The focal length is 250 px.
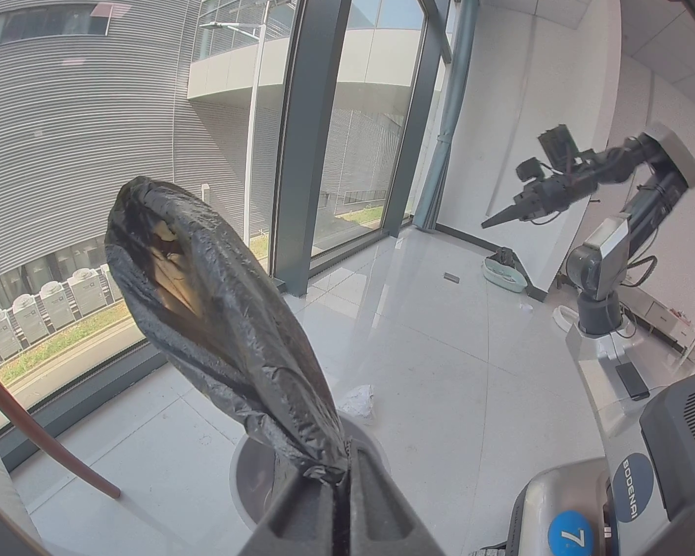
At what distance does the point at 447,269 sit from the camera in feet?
6.282

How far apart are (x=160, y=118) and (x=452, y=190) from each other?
3080 millimetres

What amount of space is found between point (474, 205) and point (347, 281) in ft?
7.649

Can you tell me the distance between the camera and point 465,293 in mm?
1583

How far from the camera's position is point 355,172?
5.177ft

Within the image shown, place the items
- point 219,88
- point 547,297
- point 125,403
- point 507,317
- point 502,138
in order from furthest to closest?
point 502,138 → point 547,297 → point 507,317 → point 219,88 → point 125,403

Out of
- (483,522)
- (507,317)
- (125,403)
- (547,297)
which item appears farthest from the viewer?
(547,297)

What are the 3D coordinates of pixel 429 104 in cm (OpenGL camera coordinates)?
(71.0, 151.1, -196.2)

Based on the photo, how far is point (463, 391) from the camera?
79.7cm

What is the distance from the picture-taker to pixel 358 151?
1.510 m

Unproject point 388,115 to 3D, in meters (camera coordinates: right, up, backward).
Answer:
(0.305, 1.179, -1.706)

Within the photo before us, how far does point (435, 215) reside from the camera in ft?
9.397

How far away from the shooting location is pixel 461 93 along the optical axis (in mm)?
2289

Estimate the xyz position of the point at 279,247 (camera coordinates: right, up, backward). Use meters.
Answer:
(-0.295, 0.135, -1.090)

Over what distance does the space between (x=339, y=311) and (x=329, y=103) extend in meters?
0.820

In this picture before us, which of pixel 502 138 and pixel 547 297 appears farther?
pixel 502 138

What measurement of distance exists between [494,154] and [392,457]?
10.521ft

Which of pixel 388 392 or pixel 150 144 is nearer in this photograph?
pixel 150 144

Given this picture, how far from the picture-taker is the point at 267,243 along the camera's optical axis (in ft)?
3.508

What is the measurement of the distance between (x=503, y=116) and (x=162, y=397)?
3.636 m

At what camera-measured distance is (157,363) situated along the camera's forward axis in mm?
609

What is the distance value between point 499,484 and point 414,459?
26.1 centimetres
